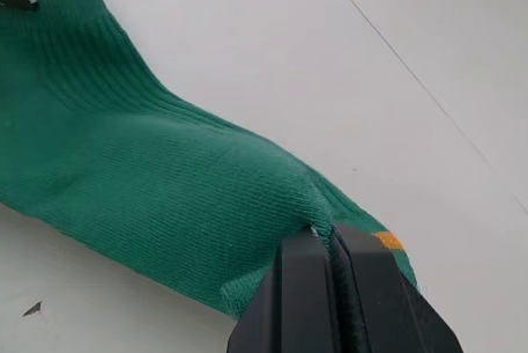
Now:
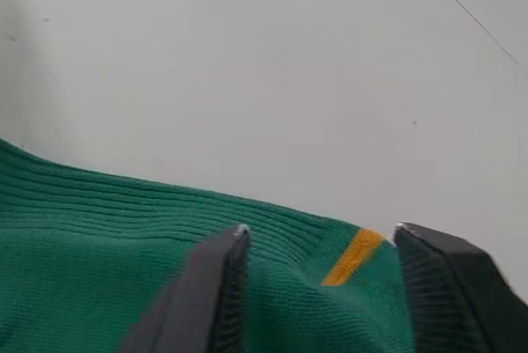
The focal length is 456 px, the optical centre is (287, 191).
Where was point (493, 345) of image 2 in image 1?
on the gripper
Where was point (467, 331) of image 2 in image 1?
on the gripper
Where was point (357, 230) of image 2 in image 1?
moved
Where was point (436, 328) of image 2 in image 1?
on the gripper
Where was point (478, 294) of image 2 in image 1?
on the gripper
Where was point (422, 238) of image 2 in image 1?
on the gripper
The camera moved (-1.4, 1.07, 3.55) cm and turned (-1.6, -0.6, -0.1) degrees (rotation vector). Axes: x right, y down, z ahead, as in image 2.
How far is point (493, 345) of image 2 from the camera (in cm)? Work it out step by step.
Match in image 1: it moves with the camera, so can't triangulate
Depth ≈ 6.0 cm
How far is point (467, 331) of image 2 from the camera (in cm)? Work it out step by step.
Match in image 1: it moves with the camera, so can't triangulate
Depth ≈ 6.5 cm
